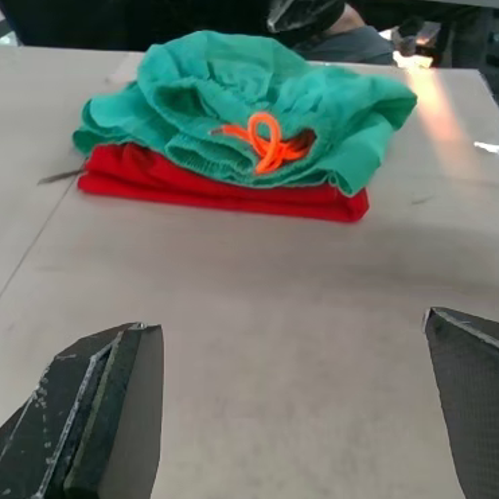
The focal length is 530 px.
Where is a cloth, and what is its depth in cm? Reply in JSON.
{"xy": [127, 170], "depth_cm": 41.2}
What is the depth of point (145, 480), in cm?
8.0
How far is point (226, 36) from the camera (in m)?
0.518
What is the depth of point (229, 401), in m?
0.270
